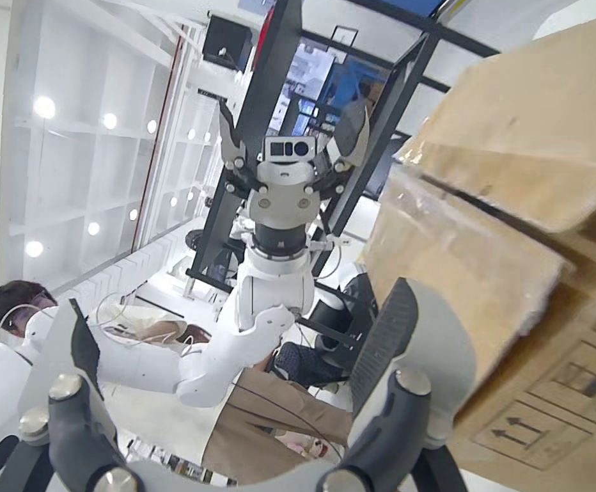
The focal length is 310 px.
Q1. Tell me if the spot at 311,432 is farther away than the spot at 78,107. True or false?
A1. false

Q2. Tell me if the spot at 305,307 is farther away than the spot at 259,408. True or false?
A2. false

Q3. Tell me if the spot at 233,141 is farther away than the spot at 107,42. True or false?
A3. false

